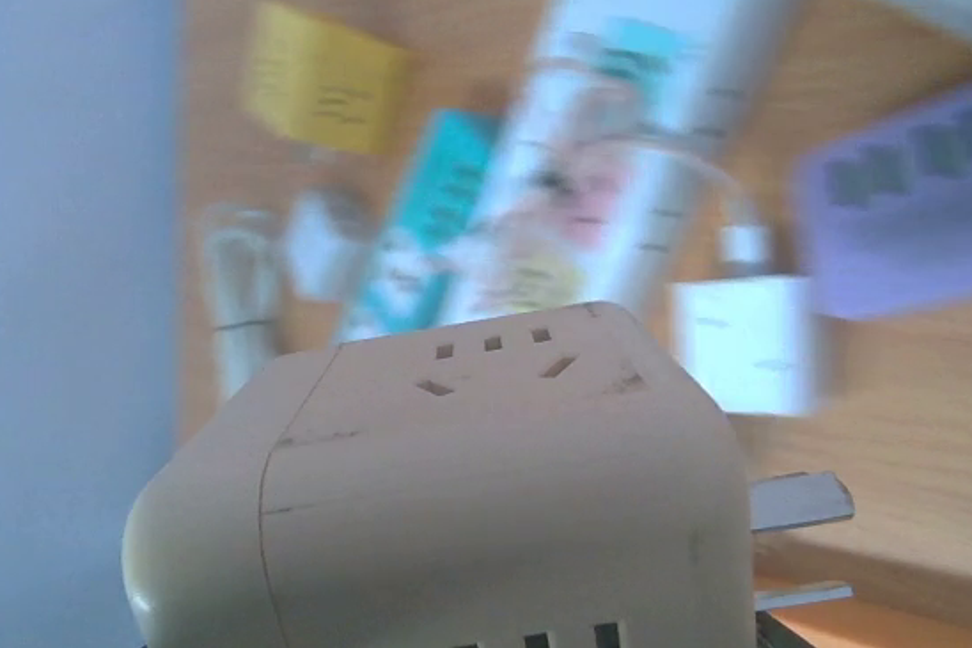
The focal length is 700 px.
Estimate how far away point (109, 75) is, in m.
0.63
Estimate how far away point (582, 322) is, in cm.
9.7
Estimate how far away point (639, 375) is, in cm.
7.4
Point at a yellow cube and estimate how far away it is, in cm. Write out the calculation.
Location: (323, 84)
Edges: (250, 60), (392, 106)
Size in pixels = sqrt((392 - 250)^2 + (106 - 60)^2) = 149 px
Physical size ≈ 7.9 cm
Depth = focal length * physical size / size in pixels = 700 * 7.9 / 149 = 37.1 cm
